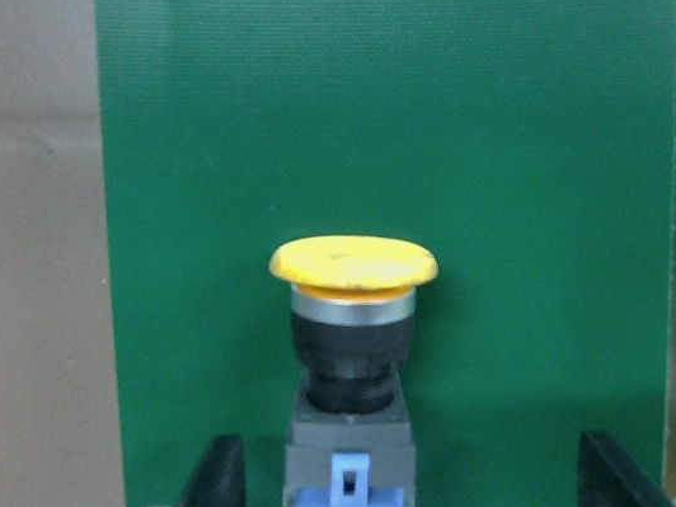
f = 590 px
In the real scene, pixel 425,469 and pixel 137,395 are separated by 79 mm, point to point.
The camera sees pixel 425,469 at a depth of 161 mm.
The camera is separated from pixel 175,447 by 161 mm.
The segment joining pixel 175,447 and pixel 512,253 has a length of 103 mm.
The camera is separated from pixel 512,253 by 152 mm.
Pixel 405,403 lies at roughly 158 mm from the camera.
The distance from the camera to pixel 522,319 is 154 mm.
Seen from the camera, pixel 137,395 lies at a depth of 159 mm.
